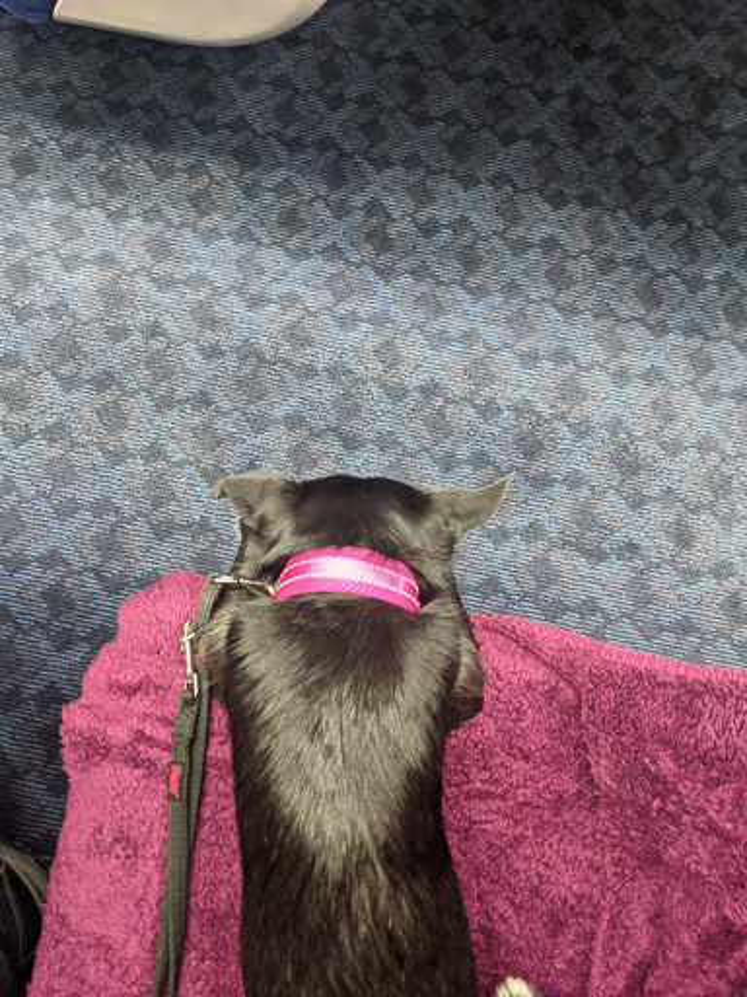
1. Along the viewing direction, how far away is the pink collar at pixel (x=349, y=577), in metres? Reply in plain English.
0.818 m from the camera.
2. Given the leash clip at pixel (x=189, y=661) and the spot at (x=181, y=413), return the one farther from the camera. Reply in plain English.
The spot at (x=181, y=413) lies farther out.
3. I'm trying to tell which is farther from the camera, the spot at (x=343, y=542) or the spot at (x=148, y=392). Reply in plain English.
Farther: the spot at (x=148, y=392)
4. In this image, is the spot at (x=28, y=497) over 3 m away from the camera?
no
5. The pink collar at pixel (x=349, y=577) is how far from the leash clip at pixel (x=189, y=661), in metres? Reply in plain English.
I get 0.158 m.
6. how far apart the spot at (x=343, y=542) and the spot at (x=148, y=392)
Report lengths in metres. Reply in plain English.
It's about 0.392 m.
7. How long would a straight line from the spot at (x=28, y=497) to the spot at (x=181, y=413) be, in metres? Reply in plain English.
Estimated: 0.173 m.
